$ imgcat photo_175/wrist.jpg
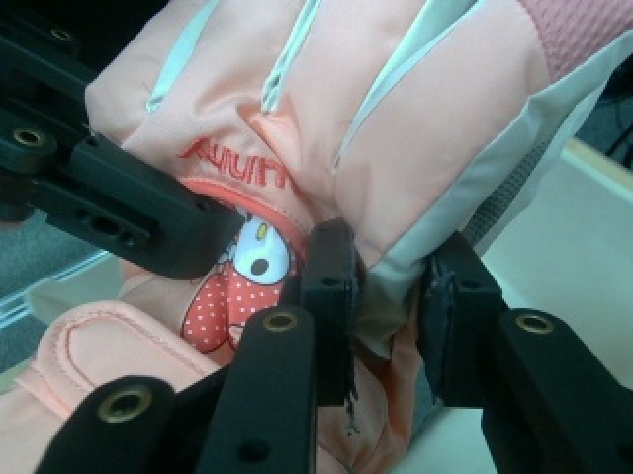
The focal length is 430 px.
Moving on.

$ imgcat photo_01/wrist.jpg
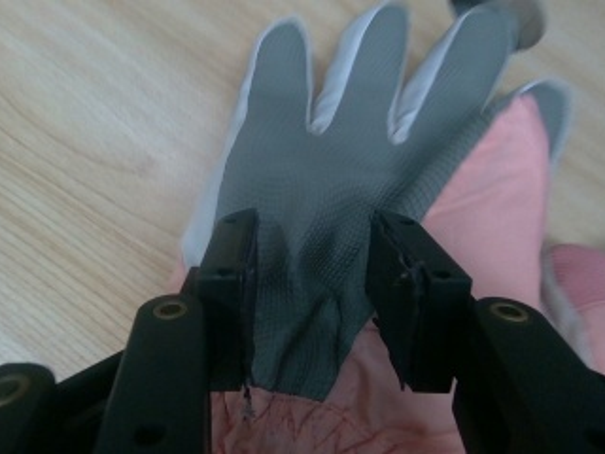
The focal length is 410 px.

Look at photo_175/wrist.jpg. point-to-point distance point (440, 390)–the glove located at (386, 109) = 5.5 cm.
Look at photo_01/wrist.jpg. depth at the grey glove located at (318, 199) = 10.0 cm.
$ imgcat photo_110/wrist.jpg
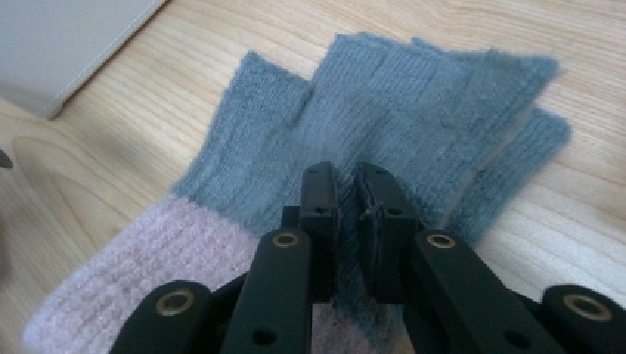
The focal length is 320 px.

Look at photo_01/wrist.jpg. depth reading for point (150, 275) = 13.1 cm.
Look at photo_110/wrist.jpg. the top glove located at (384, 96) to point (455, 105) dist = 2.4 cm.
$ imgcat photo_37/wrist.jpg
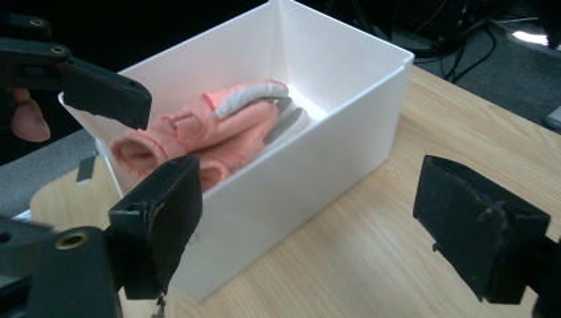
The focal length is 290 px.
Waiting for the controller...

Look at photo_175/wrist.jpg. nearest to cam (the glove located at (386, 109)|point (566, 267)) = The glove located at (386, 109).
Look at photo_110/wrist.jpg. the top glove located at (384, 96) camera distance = 11.7 cm.
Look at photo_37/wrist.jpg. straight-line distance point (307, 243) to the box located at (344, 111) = 15.4 cm.
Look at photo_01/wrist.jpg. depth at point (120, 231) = 13.3 cm.
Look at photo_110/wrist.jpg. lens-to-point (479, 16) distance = 15.1 cm.
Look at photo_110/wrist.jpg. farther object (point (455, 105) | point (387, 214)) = Point (455, 105).
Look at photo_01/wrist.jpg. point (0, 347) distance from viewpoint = 11.6 cm.
